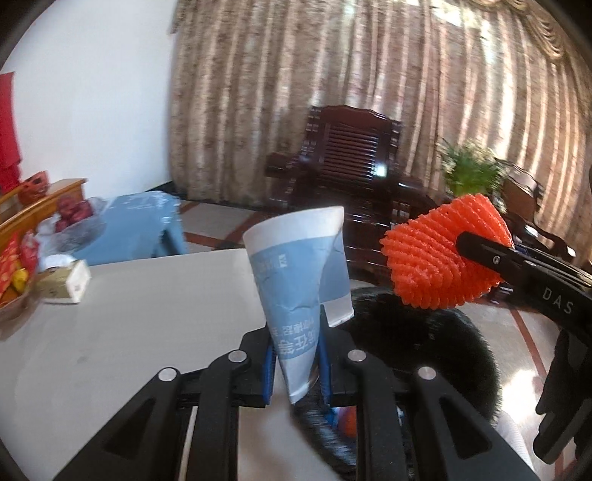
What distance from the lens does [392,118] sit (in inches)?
58.21

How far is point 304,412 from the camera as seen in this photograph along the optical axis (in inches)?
7.44

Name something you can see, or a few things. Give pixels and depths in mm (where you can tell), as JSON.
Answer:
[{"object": "fruit bowl", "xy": [73, 218]}, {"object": "grey table", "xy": [126, 319], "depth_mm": 291}, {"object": "tissue box", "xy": [65, 286]}, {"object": "crumpled blue-and-white paper wrapper", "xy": [299, 281], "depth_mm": 85}, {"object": "snack basket", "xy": [8, 274]}, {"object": "bin", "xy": [427, 335], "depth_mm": 352}]

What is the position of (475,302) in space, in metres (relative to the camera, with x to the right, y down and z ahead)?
(1.185, 0.390, 1.139)

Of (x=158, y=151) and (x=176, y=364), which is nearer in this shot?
(x=176, y=364)

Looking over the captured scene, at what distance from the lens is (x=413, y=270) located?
13.9 centimetres

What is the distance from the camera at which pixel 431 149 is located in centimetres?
149.4

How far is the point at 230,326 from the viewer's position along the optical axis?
0.322 meters

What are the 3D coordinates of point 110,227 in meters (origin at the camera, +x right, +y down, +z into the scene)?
(-0.585, -0.050, 0.559)

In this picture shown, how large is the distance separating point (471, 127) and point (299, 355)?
2168mm

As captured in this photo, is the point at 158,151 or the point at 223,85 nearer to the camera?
the point at 223,85

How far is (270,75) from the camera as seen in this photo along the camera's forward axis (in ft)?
5.196

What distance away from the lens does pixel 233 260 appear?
1.565ft

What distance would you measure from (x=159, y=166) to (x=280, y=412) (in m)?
2.573

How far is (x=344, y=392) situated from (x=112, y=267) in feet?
1.789

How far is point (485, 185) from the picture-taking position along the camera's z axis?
1083 mm

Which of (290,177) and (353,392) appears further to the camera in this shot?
(290,177)

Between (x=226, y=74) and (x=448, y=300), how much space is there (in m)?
2.246
